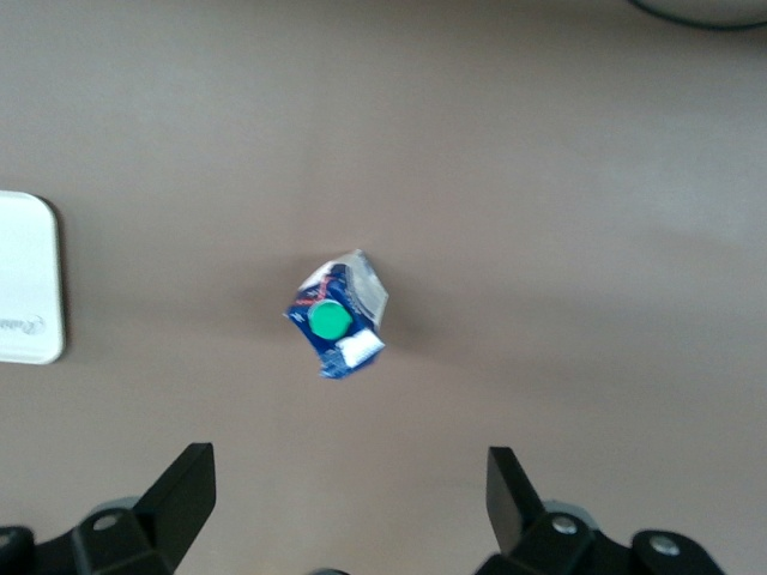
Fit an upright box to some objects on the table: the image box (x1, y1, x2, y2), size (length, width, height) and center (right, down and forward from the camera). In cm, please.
- blue drink carton: [284, 250, 388, 379], [9.0, 7.1, 18.6], [-4.1, 1.4, 50.0] cm

